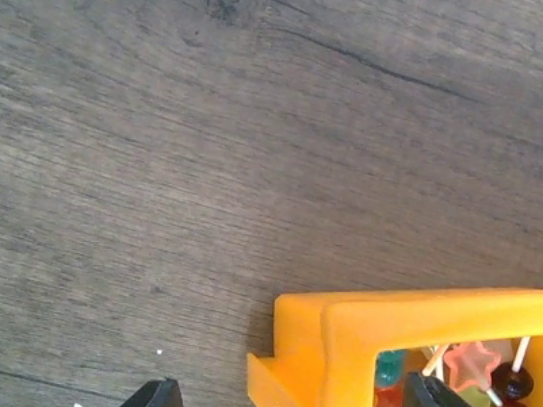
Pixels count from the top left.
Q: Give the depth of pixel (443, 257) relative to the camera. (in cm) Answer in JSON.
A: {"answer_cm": 20.3}
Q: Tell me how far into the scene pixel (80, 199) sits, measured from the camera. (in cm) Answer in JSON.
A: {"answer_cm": 17.0}
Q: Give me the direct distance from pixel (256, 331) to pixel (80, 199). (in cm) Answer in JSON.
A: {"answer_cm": 7.3}
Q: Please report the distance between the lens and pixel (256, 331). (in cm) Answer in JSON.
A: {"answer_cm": 18.3}
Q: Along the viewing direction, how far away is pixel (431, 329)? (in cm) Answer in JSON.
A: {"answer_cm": 11.2}
